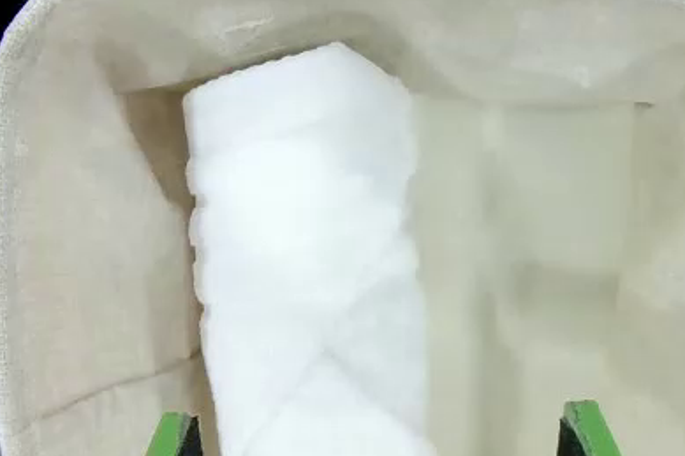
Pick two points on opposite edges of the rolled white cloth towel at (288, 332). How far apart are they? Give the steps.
True size ≈ 8.3 cm
Edge pixels: (203, 339), (424, 323)
Size in pixels = √((424 - 203)² + (339 - 323)²) = 222 px
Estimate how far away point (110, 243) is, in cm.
21.2
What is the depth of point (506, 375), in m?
0.28
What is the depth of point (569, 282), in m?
0.27
